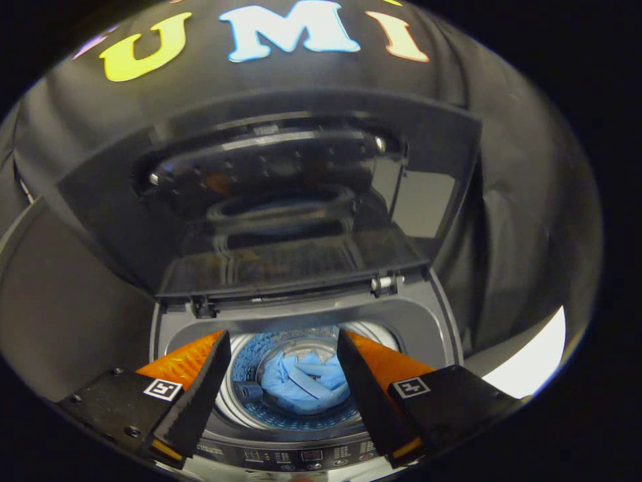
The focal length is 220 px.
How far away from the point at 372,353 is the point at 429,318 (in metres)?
0.12

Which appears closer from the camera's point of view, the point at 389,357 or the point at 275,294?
the point at 389,357

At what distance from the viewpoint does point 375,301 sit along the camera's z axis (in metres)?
0.21

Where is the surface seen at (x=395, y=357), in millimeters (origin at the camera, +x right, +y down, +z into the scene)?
(45, 73, 102)

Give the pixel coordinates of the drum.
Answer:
[255, 361]

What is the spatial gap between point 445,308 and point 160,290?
331 millimetres

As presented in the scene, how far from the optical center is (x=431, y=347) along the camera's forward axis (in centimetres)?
18.6

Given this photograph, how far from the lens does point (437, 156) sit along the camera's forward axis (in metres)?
0.14

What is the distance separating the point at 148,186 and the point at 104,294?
0.19 meters

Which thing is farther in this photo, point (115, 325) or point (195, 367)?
point (115, 325)

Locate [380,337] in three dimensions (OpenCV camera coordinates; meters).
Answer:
(0.073, 0.126, 0.225)

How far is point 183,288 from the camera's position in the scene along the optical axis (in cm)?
21.8

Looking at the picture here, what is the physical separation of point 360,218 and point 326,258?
0.06m

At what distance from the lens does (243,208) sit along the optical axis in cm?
16.3

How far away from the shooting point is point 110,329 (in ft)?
0.51

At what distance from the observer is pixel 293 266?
217 millimetres

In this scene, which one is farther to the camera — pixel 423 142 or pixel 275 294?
pixel 275 294

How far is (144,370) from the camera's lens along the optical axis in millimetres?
61
